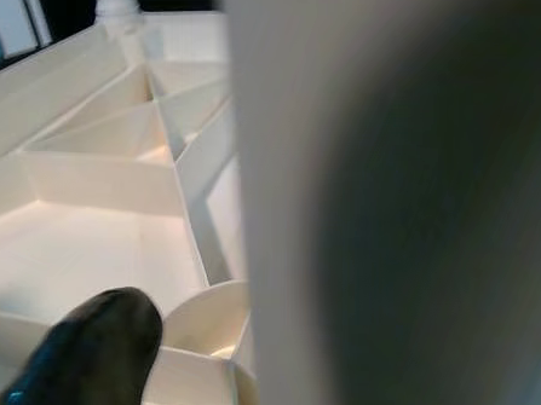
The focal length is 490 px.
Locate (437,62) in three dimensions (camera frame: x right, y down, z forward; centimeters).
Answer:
(2.3, -1.9, 6.9)

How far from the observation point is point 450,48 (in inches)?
2.66

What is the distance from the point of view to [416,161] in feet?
0.24

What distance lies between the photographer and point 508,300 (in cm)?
7.4

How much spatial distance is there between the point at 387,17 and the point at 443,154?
0.02 meters

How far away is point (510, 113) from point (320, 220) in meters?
0.03

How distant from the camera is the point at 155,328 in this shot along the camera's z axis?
0.298ft

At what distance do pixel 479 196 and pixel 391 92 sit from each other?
0.02 metres

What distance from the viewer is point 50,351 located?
0.07 metres

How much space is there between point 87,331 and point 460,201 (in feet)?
0.20

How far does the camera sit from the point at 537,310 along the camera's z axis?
7.3 cm

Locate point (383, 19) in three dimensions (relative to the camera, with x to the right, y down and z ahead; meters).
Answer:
(0.017, -0.028, 0.078)

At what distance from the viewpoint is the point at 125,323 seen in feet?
0.27

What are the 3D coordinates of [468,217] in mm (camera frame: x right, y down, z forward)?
(28, 2, 71)

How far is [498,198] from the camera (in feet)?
0.23

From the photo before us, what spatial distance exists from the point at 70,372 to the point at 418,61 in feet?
0.21

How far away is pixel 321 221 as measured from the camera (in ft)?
0.28

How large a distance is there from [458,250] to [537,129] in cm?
2.0
